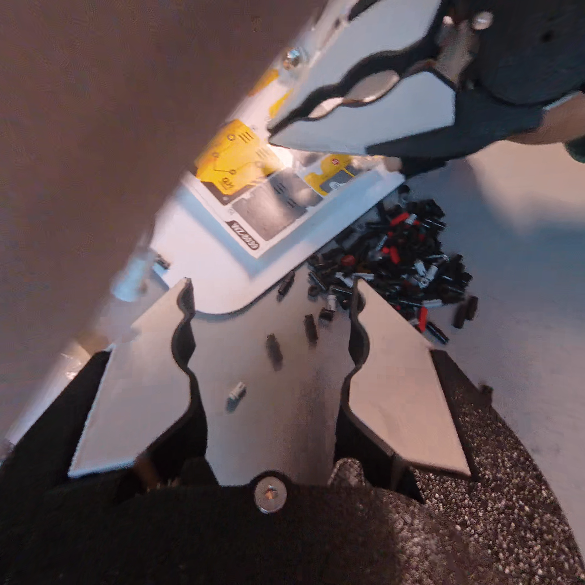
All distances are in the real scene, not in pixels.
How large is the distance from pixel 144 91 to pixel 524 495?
0.334 ft

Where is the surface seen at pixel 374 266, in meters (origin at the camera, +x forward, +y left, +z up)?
(0.189, -0.051, 0.016)

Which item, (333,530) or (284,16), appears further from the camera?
(284,16)

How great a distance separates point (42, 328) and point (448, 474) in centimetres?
9.1

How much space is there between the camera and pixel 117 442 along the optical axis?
6.0cm

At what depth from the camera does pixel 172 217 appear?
188 mm

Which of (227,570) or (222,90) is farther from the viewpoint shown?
(222,90)

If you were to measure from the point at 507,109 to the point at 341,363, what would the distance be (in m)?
0.141

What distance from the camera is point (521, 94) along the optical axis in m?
0.130

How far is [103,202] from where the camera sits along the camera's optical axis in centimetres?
5.5

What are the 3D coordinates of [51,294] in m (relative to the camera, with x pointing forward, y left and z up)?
(0.057, 0.050, -0.001)

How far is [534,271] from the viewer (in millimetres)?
218

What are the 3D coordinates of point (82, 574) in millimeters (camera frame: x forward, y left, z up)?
(38, 31, -42)

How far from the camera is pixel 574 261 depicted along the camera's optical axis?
0.226 metres

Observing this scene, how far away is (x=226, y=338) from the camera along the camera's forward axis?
0.552ft

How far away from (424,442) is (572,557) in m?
0.026

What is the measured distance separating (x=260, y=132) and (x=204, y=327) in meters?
0.143

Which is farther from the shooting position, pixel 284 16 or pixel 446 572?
pixel 284 16

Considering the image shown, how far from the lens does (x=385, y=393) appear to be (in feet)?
0.251

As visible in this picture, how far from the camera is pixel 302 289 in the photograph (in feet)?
0.615

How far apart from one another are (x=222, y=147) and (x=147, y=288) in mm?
109
